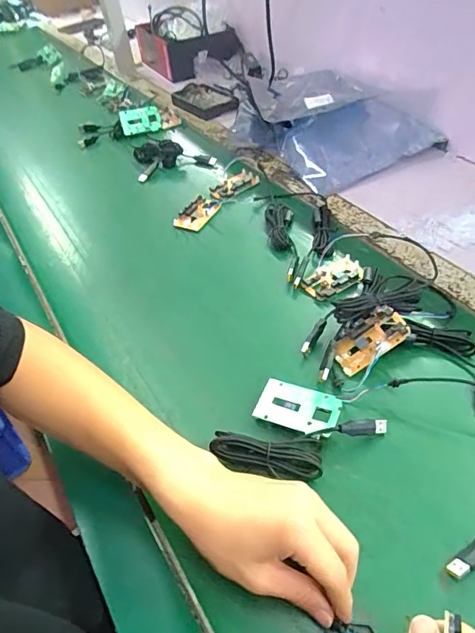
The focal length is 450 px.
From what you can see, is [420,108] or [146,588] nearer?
[146,588]

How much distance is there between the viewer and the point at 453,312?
51.1cm

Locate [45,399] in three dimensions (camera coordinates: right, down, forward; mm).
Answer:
(-154, 67, 365)

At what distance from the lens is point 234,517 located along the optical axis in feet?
0.973

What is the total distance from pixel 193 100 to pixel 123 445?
3.137 feet

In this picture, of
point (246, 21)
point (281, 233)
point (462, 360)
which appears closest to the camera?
point (462, 360)

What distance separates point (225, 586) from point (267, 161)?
0.695 meters

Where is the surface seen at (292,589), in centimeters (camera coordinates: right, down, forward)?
(3.7, 18.5, 29.9)

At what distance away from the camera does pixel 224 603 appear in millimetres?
332

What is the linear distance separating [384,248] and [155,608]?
49.9 cm

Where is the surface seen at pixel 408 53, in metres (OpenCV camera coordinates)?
(0.372, -0.570, 0.992)

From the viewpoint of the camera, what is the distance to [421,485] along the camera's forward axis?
15.00 inches

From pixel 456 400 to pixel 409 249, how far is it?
0.239m

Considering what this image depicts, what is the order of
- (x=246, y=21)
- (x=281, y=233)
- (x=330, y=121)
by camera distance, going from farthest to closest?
(x=246, y=21) → (x=330, y=121) → (x=281, y=233)

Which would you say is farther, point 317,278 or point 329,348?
point 317,278

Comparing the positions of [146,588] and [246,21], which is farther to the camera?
[246,21]

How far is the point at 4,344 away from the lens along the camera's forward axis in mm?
368

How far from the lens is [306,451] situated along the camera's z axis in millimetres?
398

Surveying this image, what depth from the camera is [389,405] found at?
1.440 feet

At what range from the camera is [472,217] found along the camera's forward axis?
63.1 centimetres

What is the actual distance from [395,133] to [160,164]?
0.435 meters

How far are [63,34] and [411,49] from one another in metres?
1.540

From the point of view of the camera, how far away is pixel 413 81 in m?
1.048
